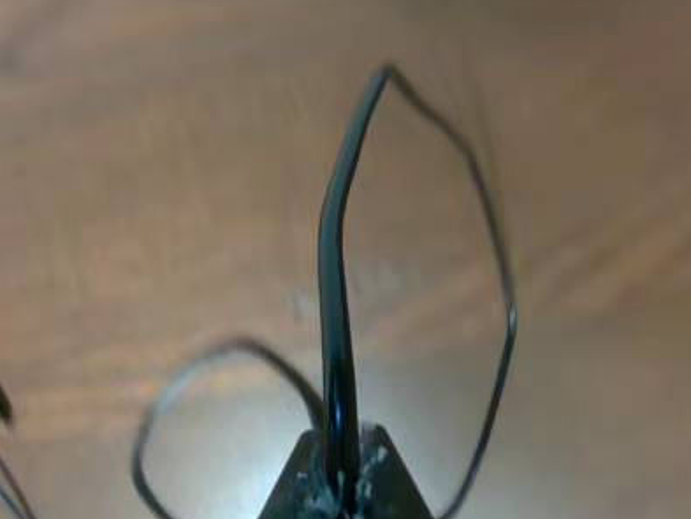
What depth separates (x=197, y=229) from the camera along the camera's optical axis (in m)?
0.352

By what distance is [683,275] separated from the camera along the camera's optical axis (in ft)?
1.063

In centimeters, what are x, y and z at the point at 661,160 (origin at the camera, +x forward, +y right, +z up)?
(32.6, 17.8, 5.5)

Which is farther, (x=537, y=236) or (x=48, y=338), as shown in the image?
(x=48, y=338)

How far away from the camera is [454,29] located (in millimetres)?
338

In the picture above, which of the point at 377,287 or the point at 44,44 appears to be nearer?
the point at 377,287

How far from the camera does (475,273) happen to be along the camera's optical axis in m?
0.335

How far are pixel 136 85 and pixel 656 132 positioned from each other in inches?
12.21

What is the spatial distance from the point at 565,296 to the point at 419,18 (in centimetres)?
18.3

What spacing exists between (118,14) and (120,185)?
0.107 metres

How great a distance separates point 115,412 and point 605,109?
34.7 cm

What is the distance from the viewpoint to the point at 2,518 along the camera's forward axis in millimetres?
363

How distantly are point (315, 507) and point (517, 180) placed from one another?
0.297m

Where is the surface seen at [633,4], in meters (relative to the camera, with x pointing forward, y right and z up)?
(0.329, 0.163, 0.144)

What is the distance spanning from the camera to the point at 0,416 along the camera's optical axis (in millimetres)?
363

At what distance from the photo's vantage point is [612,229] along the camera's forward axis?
328mm

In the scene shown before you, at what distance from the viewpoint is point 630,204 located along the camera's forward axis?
327 millimetres

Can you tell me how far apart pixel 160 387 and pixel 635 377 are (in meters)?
0.283

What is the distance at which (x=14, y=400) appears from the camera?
0.363 meters

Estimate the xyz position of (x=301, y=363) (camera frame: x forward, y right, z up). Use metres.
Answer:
(0.345, -0.027, -0.063)
